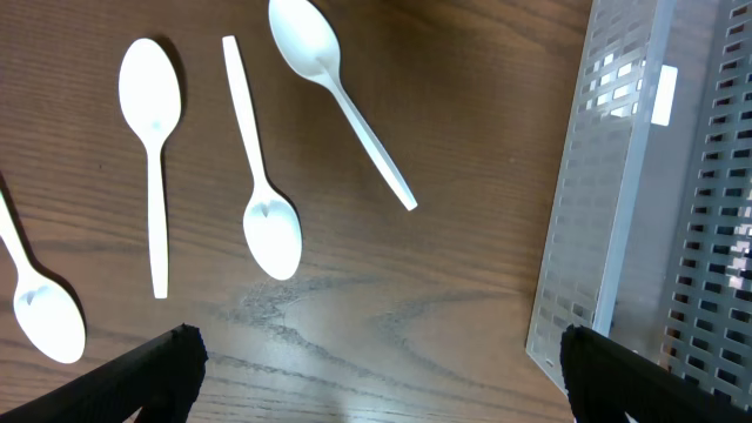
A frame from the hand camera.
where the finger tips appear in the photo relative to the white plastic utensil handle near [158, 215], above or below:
Below.
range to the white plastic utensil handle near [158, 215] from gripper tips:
0.220 m.
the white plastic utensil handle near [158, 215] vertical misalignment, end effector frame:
Down by 0.042 m.
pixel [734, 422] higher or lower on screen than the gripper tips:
Lower.
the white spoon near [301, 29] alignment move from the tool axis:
Left by 0.052 m, up by 0.070 m.
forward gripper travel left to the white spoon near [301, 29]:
0.213 m.
